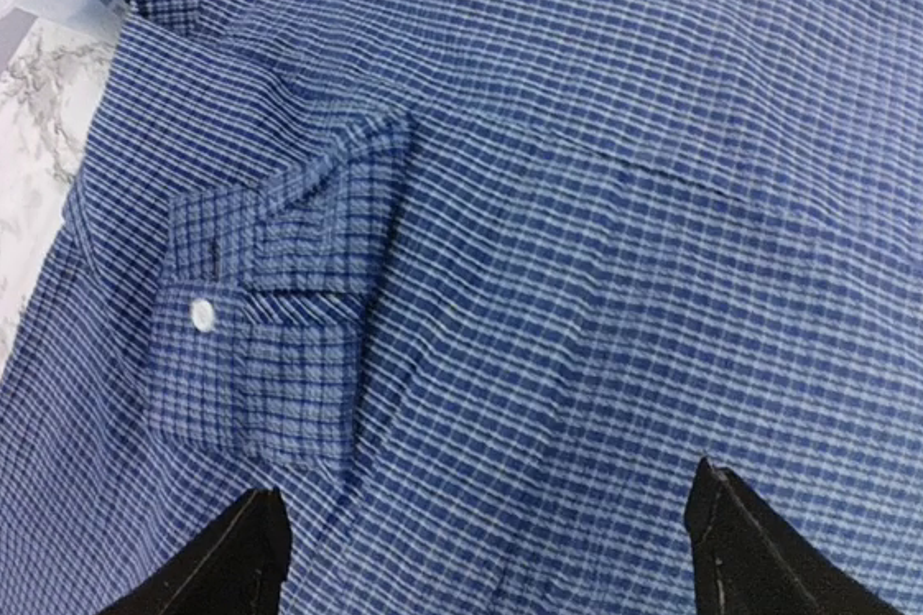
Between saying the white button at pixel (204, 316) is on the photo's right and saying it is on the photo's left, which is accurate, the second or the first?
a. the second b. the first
a. the second
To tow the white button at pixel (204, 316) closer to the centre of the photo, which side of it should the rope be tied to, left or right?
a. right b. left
a. right
